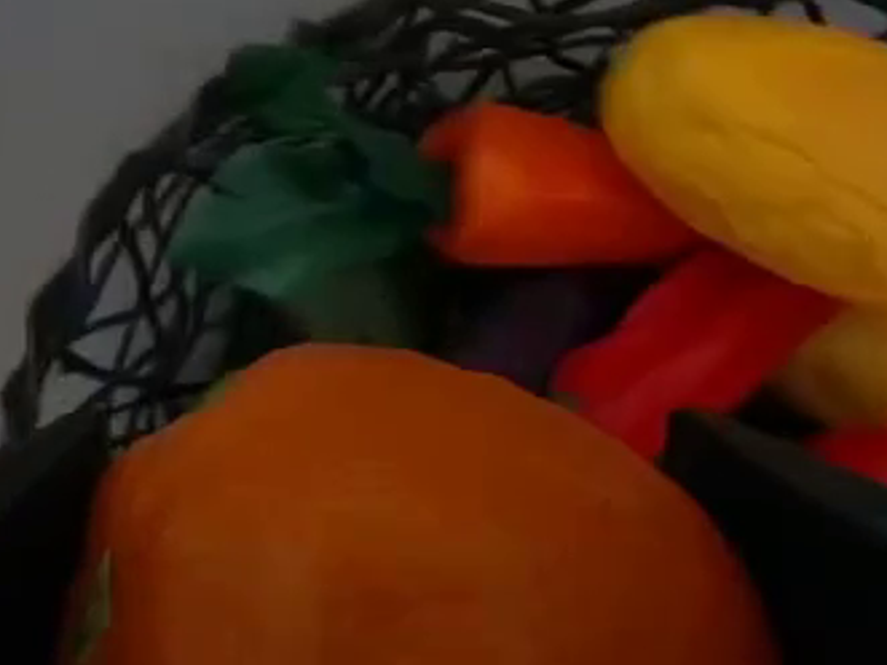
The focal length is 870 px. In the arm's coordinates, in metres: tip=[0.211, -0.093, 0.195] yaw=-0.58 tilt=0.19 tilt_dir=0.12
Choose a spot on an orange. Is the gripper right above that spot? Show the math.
Orange: at (432, 577)
Where the gripper would land: (397, 454)
Gap right in the image: about -0.006 m (measured in the arm's xy plane; from this camera angle, the point appears right of the landing spot)
Gap up in the image: about 0.006 m (measured in the arm's xy plane; from this camera angle, the point appears below the landing spot)
Image right, in the arm's axes = (cos(yaw), sin(yaw)) = (cos(-0.58), sin(-0.58)) = (0.836, -0.548)
Image up, in the arm's axes = (-sin(yaw), cos(yaw)) = (0.548, 0.836)
Move = gap right * image right + gap up * image up = -0.006 * (0.836, -0.548) + 0.006 * (0.548, 0.836) = (-0.002, 0.008) m
Goal = tip + move = (0.211, -0.093) + (-0.002, 0.008) = (0.209, -0.085) m
Length of the move = sqrt((-0.002)^2 + 0.008^2) = 0.008 m
Lined up (within 0.02 m)? 0.008 < 0.02, so yes
